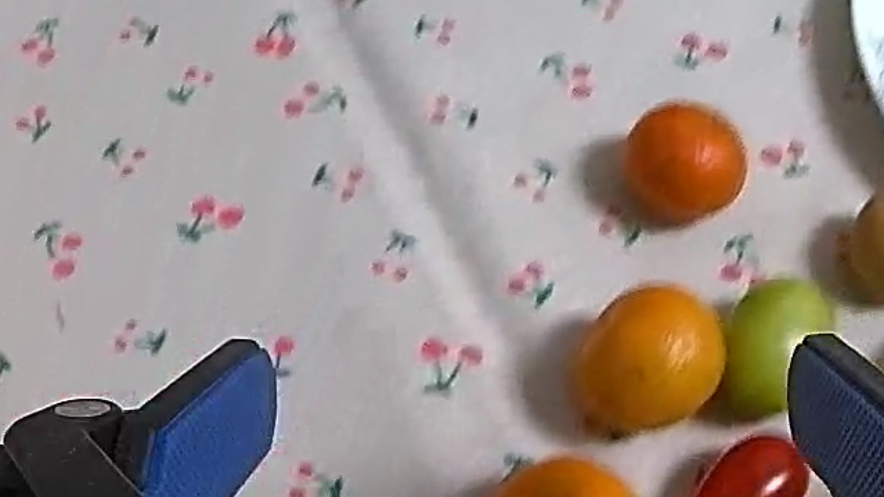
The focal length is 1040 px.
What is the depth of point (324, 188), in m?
0.272
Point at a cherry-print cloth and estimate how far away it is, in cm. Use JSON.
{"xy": [313, 96], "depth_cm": 29.4}
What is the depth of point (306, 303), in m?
0.249
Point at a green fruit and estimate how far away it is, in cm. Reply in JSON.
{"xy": [775, 314], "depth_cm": 23.2}
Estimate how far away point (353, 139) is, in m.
0.285
